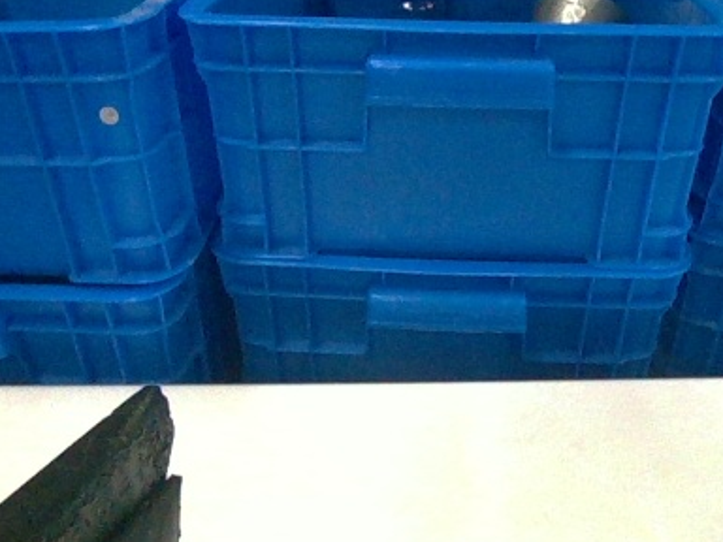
Could you tell me how far to the left or right the blue box near column 490, row 134 is from the fingers? (in cm) -> 3.3 cm to the right
How far does the blue box near column 490, row 134 lie from the point of view of this shot? (in cm) -> 44.4 cm
